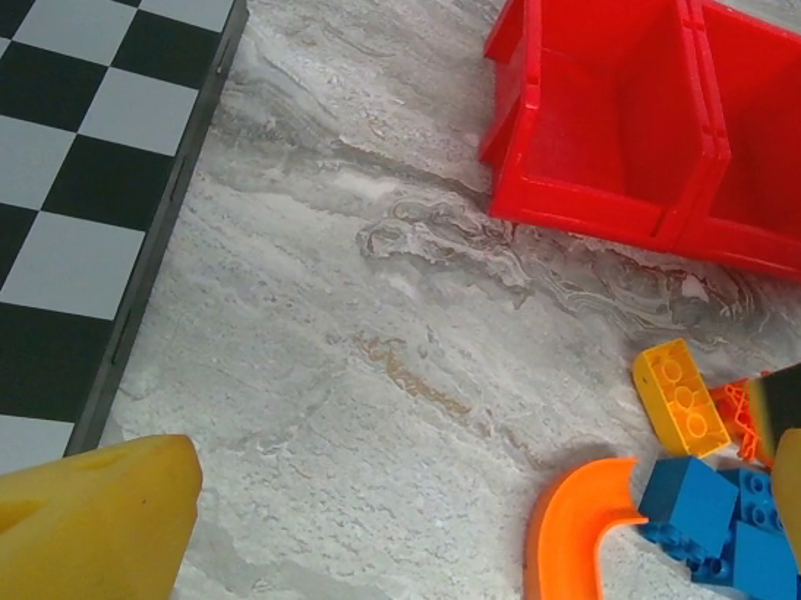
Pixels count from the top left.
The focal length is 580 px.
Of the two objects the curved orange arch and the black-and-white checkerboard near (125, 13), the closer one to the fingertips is the curved orange arch.
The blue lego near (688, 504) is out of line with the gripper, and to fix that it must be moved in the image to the left.
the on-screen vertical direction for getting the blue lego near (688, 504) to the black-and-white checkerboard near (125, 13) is up
